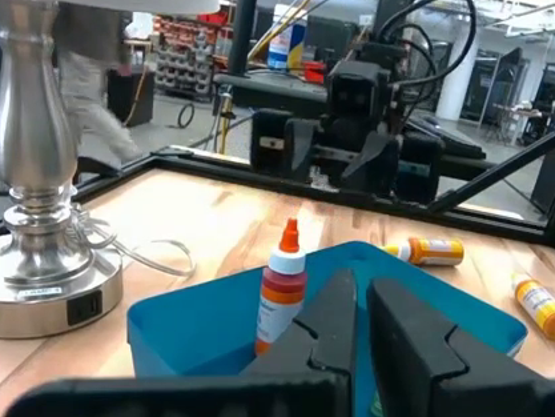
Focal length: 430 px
depth reading for pixel (x=531, y=11)	404.7 centimetres
measured depth of pixel (x=107, y=371)	37.3 centimetres
pixel (x=189, y=80) depth beyond pixel (x=354, y=143)	449.5 centimetres
Euclidean pixel (x=57, y=280)–pixel (x=107, y=371)	9.7 centimetres
